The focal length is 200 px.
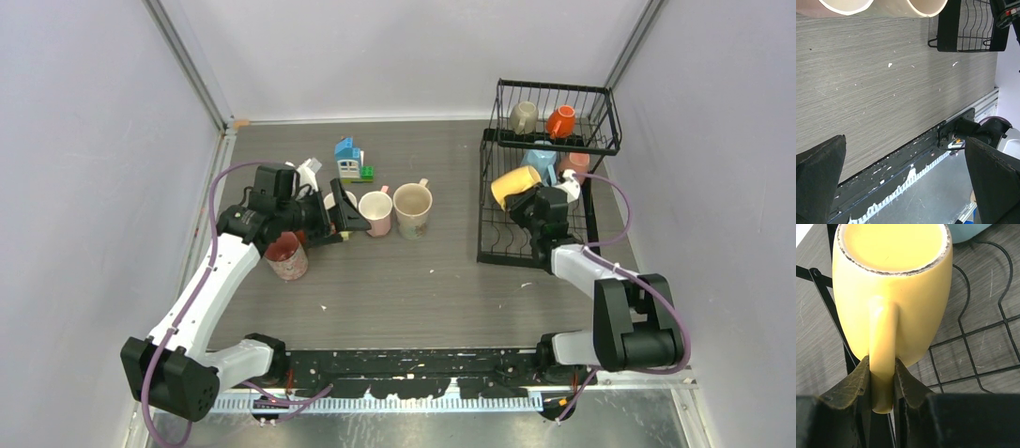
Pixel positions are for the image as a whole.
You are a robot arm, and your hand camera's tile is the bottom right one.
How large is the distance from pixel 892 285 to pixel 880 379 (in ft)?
0.17

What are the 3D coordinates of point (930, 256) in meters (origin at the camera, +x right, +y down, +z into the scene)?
(0.010, -0.036, 0.092)

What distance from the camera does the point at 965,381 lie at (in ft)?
0.68

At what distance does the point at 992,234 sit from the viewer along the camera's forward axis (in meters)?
0.21

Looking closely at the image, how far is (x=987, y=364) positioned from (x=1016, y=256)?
0.336ft

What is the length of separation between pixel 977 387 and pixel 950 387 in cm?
2.7

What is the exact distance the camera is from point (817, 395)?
336mm

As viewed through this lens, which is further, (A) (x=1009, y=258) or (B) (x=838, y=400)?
(A) (x=1009, y=258)

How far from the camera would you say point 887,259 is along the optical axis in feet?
0.29

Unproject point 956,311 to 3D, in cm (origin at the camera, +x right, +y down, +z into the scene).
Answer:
(5.0, -2.6, 21.9)

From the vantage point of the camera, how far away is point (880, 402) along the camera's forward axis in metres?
0.12

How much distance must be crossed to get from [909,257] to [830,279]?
0.14 metres

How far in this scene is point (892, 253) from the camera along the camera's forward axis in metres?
0.09

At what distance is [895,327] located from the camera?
0.10 metres

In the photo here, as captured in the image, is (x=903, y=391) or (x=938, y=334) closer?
(x=903, y=391)

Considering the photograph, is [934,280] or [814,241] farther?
[814,241]

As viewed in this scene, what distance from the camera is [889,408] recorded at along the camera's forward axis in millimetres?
119

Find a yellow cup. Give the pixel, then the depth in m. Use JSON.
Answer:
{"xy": [892, 294], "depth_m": 0.091}
